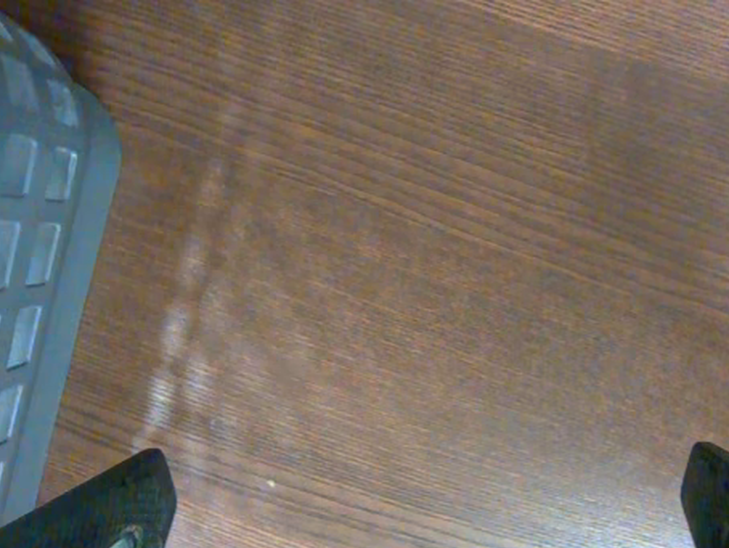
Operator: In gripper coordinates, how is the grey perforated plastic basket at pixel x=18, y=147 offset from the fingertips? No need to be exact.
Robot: left 15 centimetres, up 4 centimetres, forward 12 centimetres
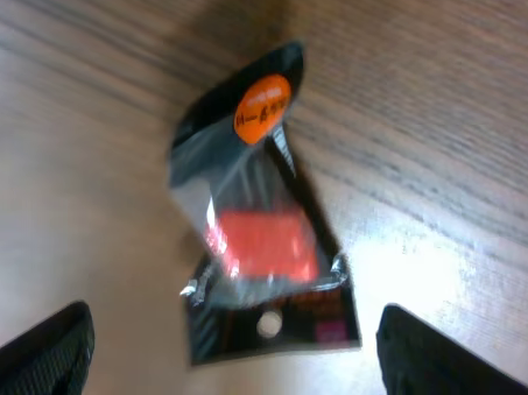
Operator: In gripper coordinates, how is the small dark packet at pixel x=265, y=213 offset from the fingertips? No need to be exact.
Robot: right 1 centimetre, up 0 centimetres, forward 5 centimetres
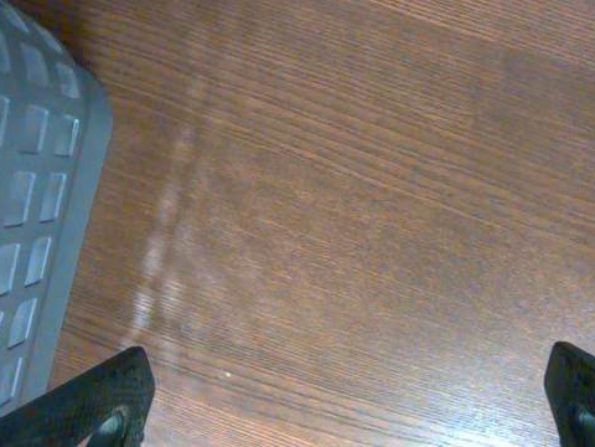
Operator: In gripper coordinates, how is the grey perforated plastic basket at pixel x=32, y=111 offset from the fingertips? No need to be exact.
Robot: left 15 centimetres, up 4 centimetres, forward 12 centimetres
